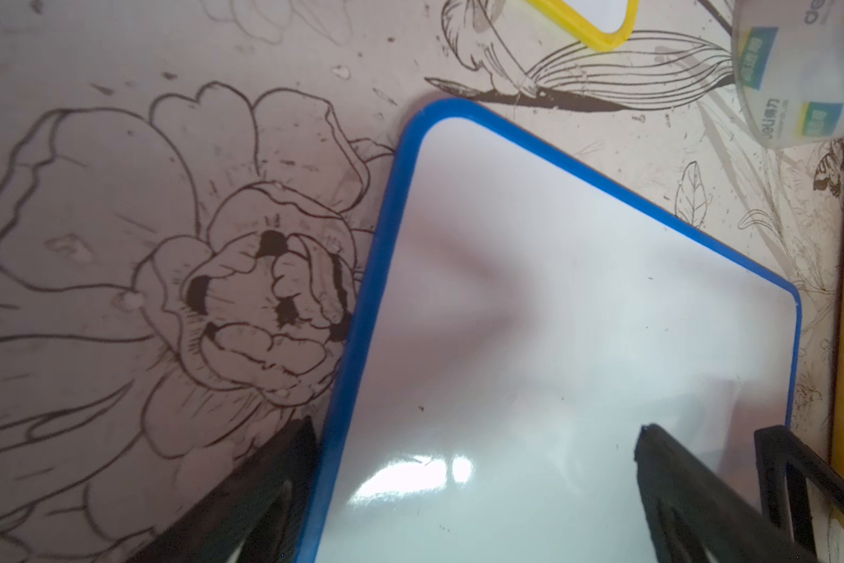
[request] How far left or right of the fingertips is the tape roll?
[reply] Right 0.172 metres
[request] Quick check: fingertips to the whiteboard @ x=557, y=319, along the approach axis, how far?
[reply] 0.046 metres
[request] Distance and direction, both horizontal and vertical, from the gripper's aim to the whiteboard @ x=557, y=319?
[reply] Right 0.031 metres / up 0.002 metres
